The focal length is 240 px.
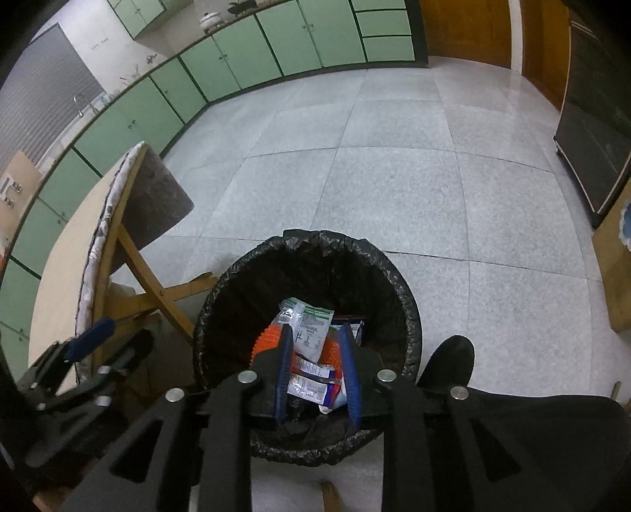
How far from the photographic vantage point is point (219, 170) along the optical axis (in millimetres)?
1144

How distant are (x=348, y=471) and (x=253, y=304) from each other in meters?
0.452

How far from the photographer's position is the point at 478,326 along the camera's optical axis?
0.484 m

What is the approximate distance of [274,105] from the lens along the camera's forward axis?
1.391m

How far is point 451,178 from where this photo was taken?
0.702 metres

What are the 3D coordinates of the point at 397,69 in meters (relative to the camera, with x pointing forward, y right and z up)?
(1.270, 0.608, 1.471)

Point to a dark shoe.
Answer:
(449, 362)

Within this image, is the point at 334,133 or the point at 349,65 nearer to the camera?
the point at 334,133

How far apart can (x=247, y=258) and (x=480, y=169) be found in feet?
2.791

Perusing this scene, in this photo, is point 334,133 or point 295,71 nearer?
point 334,133

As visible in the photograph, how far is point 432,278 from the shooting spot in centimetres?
57.7

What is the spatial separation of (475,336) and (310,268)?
1.424 ft

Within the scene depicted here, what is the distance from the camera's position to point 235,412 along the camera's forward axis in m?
0.066

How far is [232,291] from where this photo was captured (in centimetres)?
39.5

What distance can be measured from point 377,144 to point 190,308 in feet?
3.113

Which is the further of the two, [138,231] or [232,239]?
[232,239]

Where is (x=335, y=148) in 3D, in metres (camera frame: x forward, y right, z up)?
(0.934, 0.083, 0.503)

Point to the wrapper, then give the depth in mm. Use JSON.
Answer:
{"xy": [312, 384], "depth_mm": 386}

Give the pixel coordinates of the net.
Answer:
[264, 341]

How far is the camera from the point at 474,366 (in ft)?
1.455
